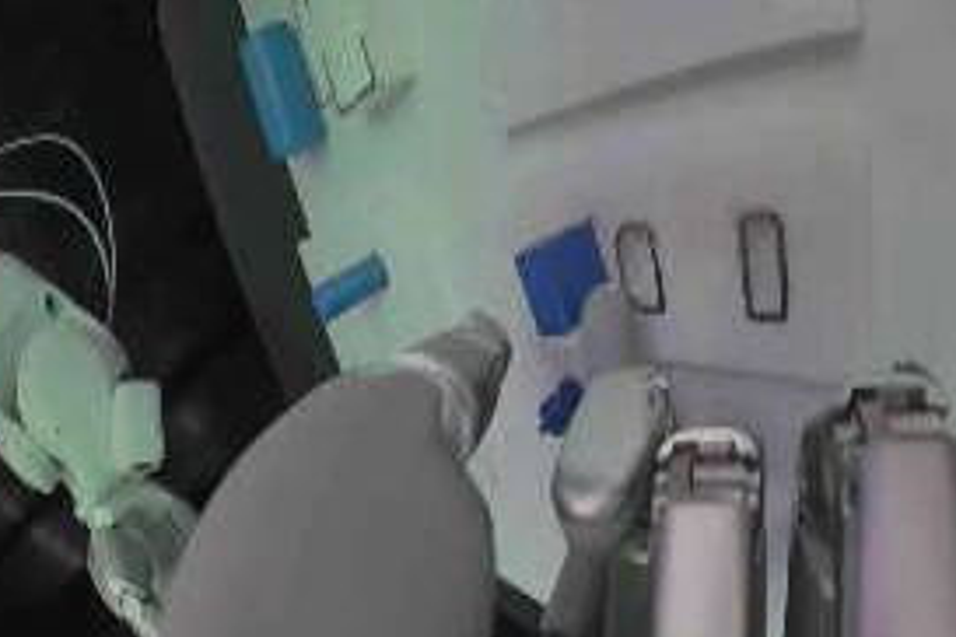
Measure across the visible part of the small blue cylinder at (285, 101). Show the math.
Physical span: about 5.9 cm
Endpoints: (262, 26), (299, 147)
Apparent span = sqrt((299 - 262)^2 + (147 - 26)^2) = 127 px
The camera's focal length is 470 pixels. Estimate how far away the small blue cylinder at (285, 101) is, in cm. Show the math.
Distance = focal length * physical span / apparent span = 470 * 5.9 / 127 = 21.8 cm
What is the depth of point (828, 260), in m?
0.10
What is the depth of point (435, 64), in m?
0.16
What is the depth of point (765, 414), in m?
0.13
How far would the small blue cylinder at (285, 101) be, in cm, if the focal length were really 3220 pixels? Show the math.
Distance = focal length * physical span / apparent span = 3220 * 5.9 / 127 = 149.6 cm
